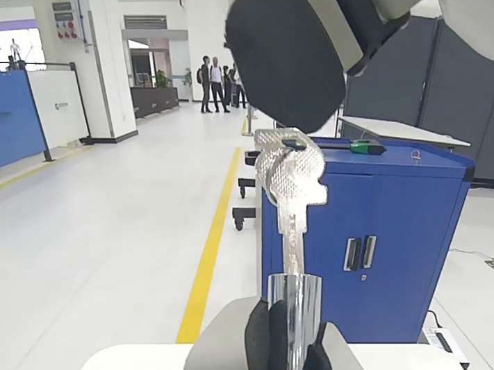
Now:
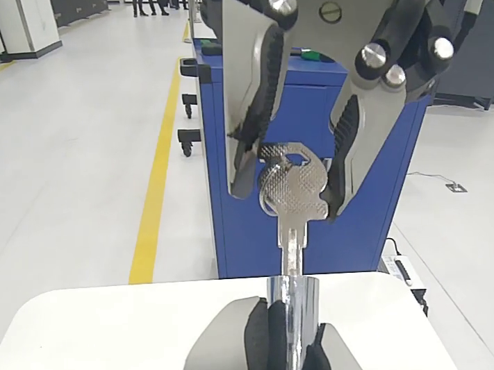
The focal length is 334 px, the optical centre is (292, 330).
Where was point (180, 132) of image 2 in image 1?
[235, 210]
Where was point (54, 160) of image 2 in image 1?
[122, 228]
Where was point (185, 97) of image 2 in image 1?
[240, 180]
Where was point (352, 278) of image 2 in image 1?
[393, 348]
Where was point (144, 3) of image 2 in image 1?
[210, 102]
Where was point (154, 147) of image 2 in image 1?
[210, 222]
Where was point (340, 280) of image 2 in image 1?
[382, 348]
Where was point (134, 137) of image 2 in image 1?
[193, 212]
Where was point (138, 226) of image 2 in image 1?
[189, 290]
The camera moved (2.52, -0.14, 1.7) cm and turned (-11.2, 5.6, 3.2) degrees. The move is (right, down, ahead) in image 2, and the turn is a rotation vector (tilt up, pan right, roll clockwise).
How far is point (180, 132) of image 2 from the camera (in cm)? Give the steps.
In image 1: (235, 210)
Lens distortion: too large to triangulate
Depth ≈ 216.4 cm
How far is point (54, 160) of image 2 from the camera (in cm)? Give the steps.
In image 1: (122, 228)
Lens distortion: too large to triangulate
Depth ≈ 212.8 cm
